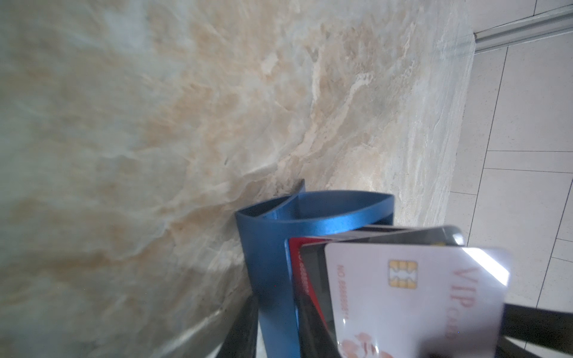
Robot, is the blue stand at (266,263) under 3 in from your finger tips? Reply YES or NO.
YES

